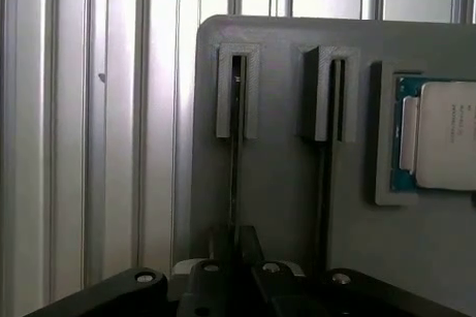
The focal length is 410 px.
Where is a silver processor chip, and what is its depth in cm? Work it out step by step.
Pixel: (466, 133)
Opposite edges: (462, 190), (469, 82)
Span in pixels = sqrt((469 - 462)^2 + (190 - 82)^2) = 108 px
True span: about 4.2 cm
Depth = focal length * true span / span in pixels = 410 * 4.2 / 108 = 15.9 cm
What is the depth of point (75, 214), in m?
0.18
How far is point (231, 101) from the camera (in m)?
0.15
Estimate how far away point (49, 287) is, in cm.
18.3
